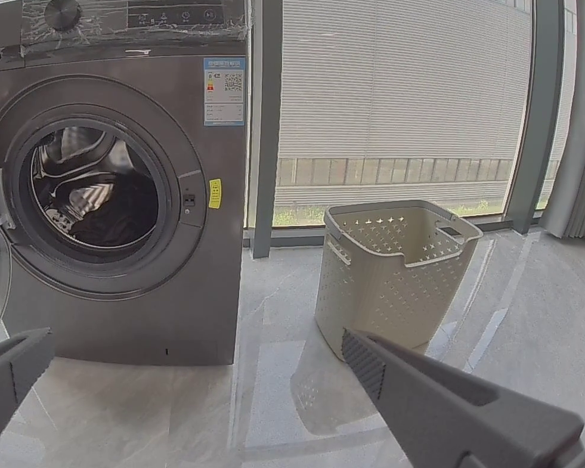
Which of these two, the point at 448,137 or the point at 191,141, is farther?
the point at 448,137

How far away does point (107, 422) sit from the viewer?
550 mm

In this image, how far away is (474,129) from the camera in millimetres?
1370

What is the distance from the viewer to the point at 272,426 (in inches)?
25.50

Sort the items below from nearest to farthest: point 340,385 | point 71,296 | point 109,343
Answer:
point 71,296 < point 109,343 < point 340,385

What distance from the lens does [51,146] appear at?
424mm

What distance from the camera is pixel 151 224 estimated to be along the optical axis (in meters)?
0.594

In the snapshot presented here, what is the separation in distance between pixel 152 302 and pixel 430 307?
0.674 meters

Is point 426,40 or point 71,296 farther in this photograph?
point 426,40

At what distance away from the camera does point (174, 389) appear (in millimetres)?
673

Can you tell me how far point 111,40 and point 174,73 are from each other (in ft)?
0.368

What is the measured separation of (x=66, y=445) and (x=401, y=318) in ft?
2.605

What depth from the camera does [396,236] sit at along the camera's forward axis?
3.205 ft

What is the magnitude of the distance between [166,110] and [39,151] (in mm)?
260

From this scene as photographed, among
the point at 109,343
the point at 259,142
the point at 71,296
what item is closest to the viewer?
the point at 71,296

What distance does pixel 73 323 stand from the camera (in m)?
0.585

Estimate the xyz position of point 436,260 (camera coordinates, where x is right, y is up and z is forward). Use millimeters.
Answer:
(331, -66, 728)

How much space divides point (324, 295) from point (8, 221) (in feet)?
2.583

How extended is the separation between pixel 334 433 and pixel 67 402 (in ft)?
1.945

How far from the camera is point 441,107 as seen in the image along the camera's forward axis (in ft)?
4.121

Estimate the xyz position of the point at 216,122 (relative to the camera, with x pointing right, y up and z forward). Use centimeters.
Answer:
(-11.6, 17.6, 46.2)

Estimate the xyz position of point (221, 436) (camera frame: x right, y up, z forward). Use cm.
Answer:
(-12.0, -43.2, 60.2)

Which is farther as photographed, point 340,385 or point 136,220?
point 340,385
